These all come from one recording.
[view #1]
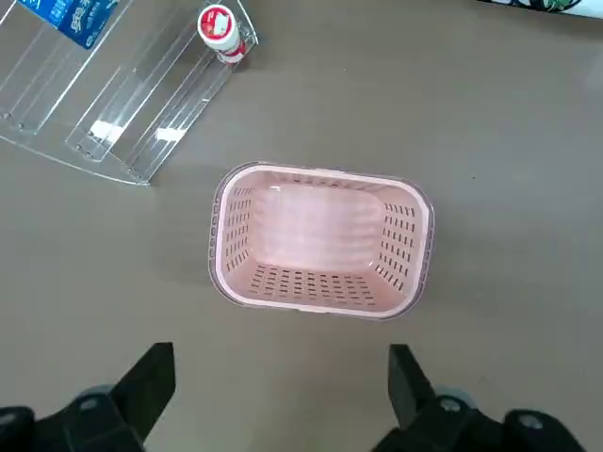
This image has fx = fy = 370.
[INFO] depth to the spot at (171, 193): 656 mm.
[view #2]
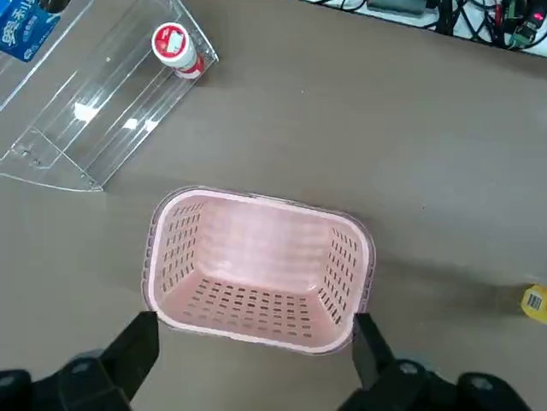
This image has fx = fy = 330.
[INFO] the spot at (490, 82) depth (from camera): 580 mm.
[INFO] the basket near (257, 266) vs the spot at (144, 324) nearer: The spot at (144, 324).
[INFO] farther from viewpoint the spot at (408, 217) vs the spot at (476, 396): The spot at (408, 217).
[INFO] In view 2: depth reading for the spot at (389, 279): 620 mm.
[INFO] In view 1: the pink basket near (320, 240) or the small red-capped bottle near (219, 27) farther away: The pink basket.
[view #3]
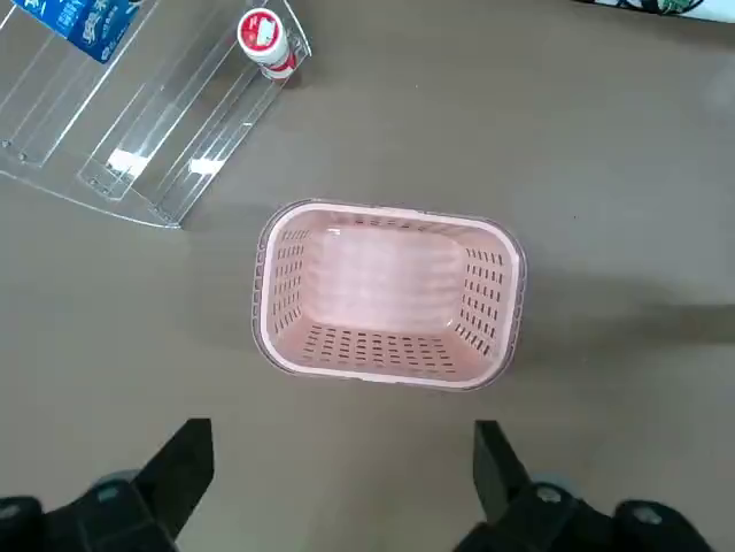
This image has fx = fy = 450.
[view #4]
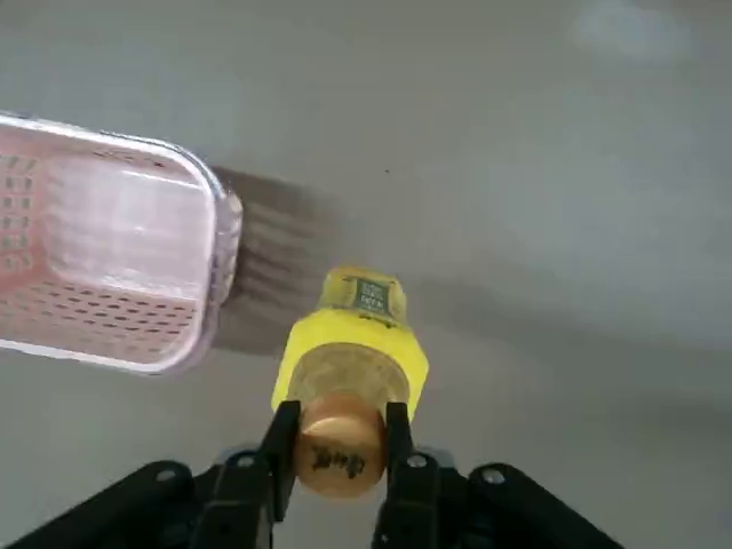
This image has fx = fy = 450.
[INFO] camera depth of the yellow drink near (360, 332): 181 mm.
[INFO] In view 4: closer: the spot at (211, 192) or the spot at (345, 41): The spot at (211, 192).
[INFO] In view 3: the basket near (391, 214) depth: 492 mm.
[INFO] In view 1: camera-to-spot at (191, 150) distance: 646 mm.
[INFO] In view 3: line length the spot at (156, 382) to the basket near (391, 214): 461 mm.
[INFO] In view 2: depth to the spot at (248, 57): 574 mm.
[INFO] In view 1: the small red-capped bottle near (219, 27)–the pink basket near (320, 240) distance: 373 mm.
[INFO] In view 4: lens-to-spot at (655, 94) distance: 520 mm.
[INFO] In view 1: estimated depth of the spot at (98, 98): 625 mm.
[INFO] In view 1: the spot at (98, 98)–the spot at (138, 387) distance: 657 mm.
